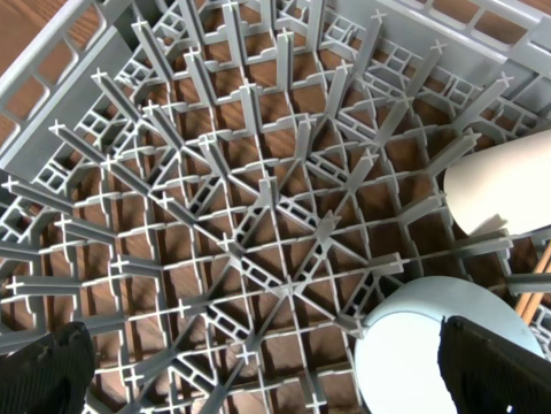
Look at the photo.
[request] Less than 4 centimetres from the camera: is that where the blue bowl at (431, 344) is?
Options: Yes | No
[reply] No
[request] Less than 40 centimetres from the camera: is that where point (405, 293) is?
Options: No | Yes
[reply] Yes
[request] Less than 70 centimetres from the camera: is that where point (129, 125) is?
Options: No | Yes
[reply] Yes
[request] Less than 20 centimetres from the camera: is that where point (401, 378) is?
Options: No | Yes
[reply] No
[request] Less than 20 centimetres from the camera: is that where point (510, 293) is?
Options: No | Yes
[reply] No
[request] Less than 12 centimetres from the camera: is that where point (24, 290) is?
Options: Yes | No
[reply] No
